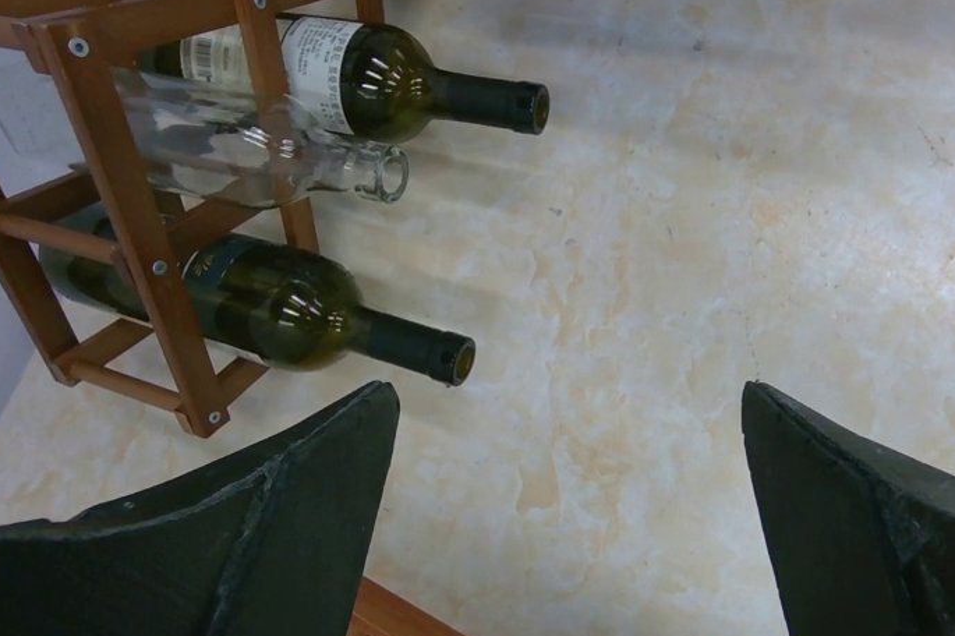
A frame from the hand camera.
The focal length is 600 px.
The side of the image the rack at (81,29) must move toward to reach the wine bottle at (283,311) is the right.
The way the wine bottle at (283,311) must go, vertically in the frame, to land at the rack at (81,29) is up.
